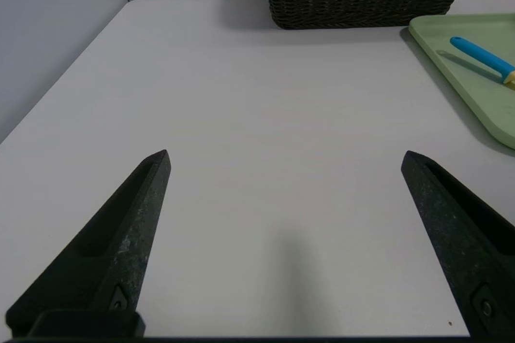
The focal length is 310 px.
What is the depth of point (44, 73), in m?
0.361
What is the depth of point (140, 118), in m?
0.308
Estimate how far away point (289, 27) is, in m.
0.432
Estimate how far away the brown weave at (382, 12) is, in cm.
41.8
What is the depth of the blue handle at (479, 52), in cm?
33.4
